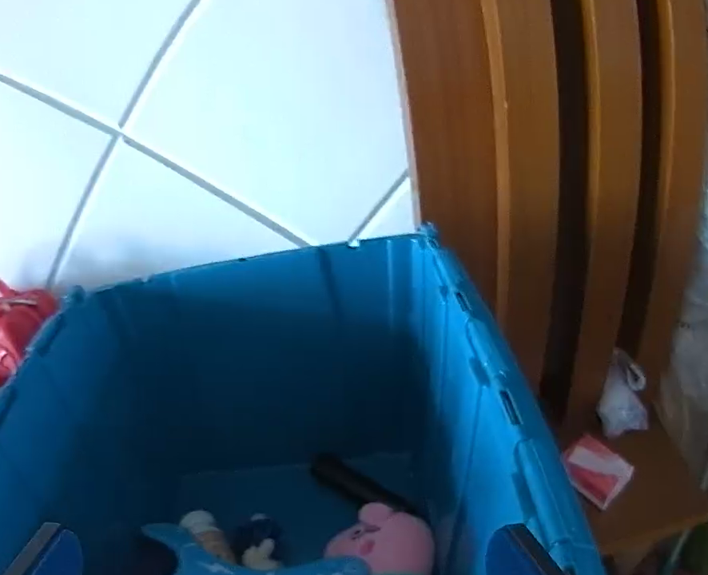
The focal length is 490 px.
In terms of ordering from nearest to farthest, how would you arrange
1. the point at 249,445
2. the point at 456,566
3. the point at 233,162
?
the point at 456,566, the point at 249,445, the point at 233,162

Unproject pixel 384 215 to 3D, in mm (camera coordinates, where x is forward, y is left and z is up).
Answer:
(806, -52, 119)

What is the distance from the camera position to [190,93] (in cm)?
67.8

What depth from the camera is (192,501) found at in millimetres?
564

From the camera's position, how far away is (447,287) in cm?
39.5

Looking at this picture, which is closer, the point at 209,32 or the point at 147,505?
the point at 147,505

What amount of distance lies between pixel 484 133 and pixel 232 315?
0.416 meters

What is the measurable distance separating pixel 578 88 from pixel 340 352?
493 millimetres

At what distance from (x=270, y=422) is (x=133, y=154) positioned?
473mm

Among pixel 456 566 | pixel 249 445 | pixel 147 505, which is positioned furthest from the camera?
pixel 249 445

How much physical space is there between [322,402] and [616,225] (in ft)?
1.697

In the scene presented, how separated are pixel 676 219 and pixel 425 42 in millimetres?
474

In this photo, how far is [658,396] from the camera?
0.855 m

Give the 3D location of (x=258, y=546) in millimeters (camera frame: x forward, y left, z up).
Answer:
(469, 99, -277)

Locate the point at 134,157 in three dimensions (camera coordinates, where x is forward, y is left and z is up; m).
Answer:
(0.712, 0.336, 0.219)

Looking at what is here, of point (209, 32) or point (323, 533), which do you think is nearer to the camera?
point (323, 533)

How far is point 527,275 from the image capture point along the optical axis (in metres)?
0.717

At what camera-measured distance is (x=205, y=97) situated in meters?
0.685

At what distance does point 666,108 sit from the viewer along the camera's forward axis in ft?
1.976

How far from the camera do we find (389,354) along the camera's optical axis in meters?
0.559

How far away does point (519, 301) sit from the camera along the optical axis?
738 millimetres

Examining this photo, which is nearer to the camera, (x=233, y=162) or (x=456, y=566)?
(x=456, y=566)

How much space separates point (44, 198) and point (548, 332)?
884 mm
